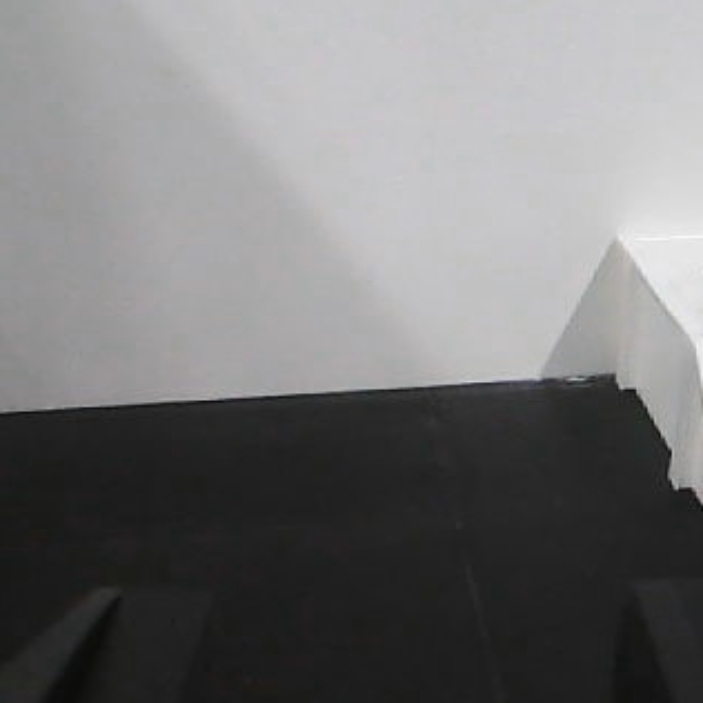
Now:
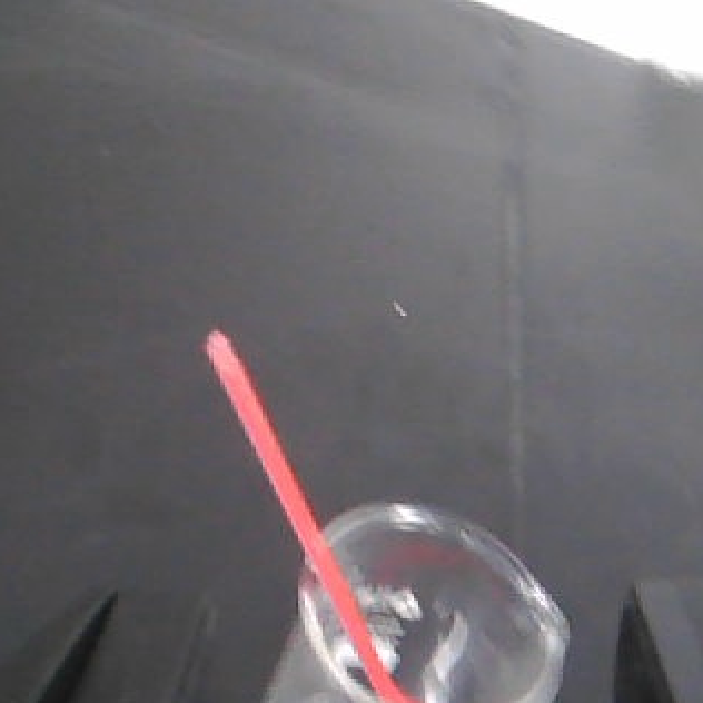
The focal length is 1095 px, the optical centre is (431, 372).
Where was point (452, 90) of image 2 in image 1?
[393, 480]
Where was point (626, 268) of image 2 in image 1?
[574, 587]
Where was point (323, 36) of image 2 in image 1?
[279, 479]
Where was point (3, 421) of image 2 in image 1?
out of view
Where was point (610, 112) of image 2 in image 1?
[526, 440]
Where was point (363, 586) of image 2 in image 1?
out of view
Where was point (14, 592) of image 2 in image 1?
out of view
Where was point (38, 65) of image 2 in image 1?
hidden
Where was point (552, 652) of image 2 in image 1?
out of view
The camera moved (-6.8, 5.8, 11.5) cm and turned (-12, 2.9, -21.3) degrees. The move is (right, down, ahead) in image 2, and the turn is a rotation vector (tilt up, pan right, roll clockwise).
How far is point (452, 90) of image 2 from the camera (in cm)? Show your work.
Match in image 1: (393, 480)
Lens distortion: small
Corrected for the turn = (393, 480) rotated by (12, -2.9, 21.3) degrees = (344, 223)
Parallax in y = 223 - 90 = 133 px
Pixels from centre = 223 - 372 = -149 px
Depth = (focal length · move down - pixels from centre · move ahead) / parallax = (1095 · 5.8 - (-149) · 11.5) / 133 = (6351 - (-1713.5)) / 133 = 8064.5 / 133 = 60.6 cm
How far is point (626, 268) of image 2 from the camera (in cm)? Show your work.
Match in image 1: (574, 587)
Lens distortion: small
Corrected for the turn = (574, 587) rotated by (12, -2.9, 21.3) degrees = (473, 386)
Parallax in x = 473 - 626 = -153 px
Pixels from centre = 473 - 431 = 42 px
Depth = (focal length · move right - pixels from centre · move ahead) / parallax = (1095 · (-6.8) - 42 · 11.5) / (-153) = (-7446 - 483) / (-153) = -7929 / (-153) = 51.8 cm
